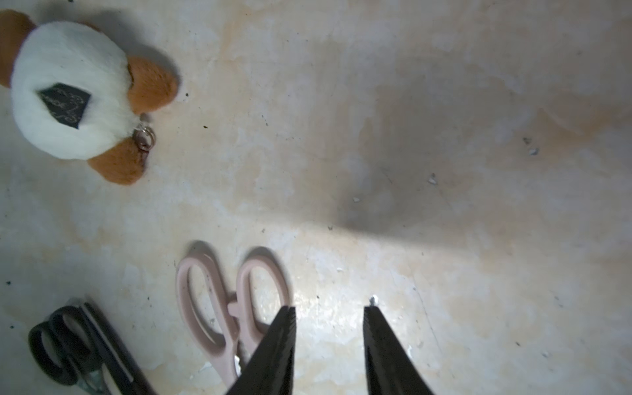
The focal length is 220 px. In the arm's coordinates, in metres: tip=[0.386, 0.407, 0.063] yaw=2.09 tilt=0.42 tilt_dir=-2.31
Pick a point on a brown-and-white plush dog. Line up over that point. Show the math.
Brown-and-white plush dog: pixel (69, 92)
Spot straight below the gripper: (335, 273)
Offset right in the picture ≈ -0.132 m
Offset up in the picture ≈ 0.095 m
Picture right, in the arm's axes = (cos(yaw), sin(yaw)) = (cos(2.09), sin(2.09)) = (-0.496, 0.868)
Picture up, in the arm's axes = (-sin(yaw), cos(yaw)) = (-0.868, -0.496)
Move = offset right × picture right + offset up × picture up = -0.132 × (-0.496, 0.868) + 0.095 × (-0.868, -0.496) = (-0.017, -0.162) m
Target = tip + move = (0.386, 0.407) + (-0.017, -0.162) = (0.369, 0.245) m
Distance to move = √((-0.017)² + (-0.162)²) = 0.163 m
Lined up already (within 0.02 m)? 0.163 ≥ 0.02, so no
